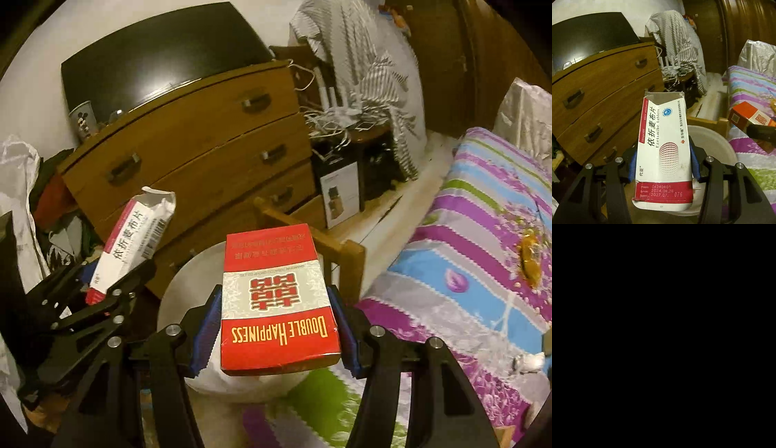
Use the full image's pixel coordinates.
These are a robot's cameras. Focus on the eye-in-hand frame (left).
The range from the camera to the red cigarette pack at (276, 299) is ten centimetres.
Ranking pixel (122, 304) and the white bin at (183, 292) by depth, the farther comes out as the white bin at (183, 292).
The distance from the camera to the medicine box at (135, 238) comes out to sixteen centimetres.
